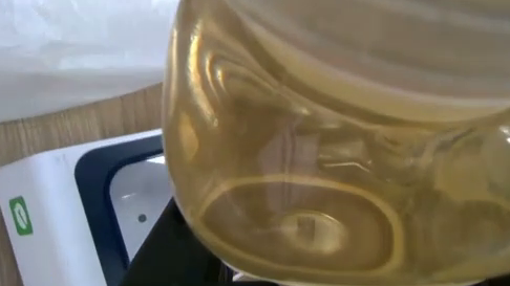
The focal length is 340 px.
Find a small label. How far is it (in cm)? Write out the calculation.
Position in the image: (16, 203)
Endpoints: (15, 198), (26, 234)
Apparent size = √((26 − 15)² + (234 − 198)²) = 38 px
True size ≈ 1.8 cm
Distance from the camera = focal length × true size ÷ apparent size = 340 × 1.8 ÷ 38 = 16.1 cm
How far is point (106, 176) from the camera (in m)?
0.161
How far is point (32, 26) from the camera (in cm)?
13.3
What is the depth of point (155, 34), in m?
0.184
